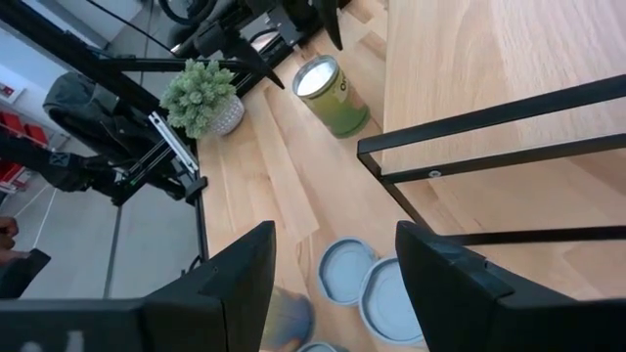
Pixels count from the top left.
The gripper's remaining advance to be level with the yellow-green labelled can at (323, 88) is 0.300 m.
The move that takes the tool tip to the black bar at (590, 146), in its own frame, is 0.130 m to the right, 0.015 m up and 0.059 m forward.
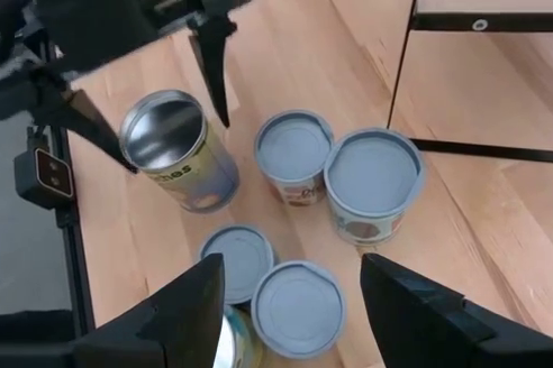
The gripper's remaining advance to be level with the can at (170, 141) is 0.166 m.
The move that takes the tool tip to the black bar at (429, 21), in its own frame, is 0.082 m to the right, 0.081 m up and 0.130 m forward.
